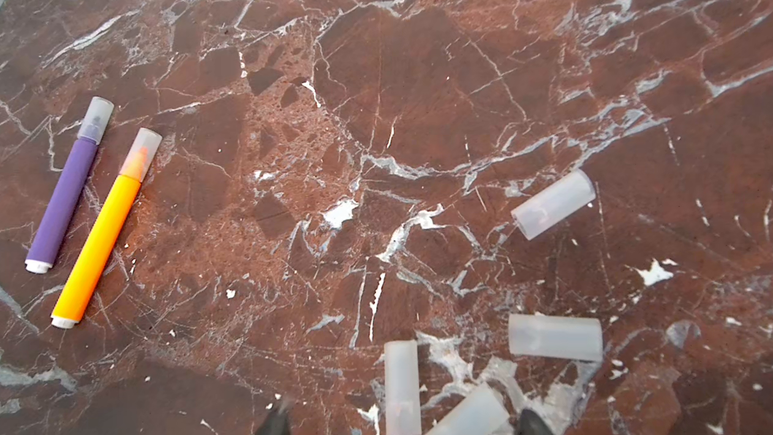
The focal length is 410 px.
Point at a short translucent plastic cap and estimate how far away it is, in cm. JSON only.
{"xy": [548, 208], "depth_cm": 19.0}
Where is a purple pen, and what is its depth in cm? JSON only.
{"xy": [54, 225], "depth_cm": 30.2}
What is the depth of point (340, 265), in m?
0.225
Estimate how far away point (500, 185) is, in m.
0.214
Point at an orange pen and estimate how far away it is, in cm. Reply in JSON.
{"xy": [103, 236], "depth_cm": 28.1}
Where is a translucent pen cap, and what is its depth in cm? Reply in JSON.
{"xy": [139, 156], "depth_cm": 30.2}
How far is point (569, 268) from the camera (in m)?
0.188
